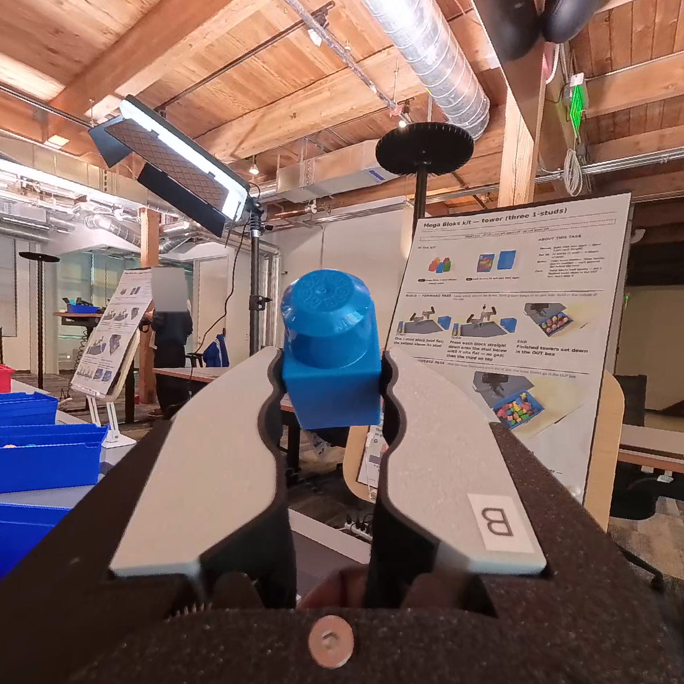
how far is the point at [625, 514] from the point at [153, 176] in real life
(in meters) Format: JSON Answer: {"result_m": 2.160}
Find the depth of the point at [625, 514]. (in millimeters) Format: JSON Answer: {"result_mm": 1615}
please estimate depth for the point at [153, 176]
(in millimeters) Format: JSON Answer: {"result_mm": 988}
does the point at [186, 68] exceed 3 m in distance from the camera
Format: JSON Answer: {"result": true}
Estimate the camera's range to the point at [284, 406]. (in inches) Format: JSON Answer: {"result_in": 89.3}
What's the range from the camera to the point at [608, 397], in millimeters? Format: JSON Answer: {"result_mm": 422}
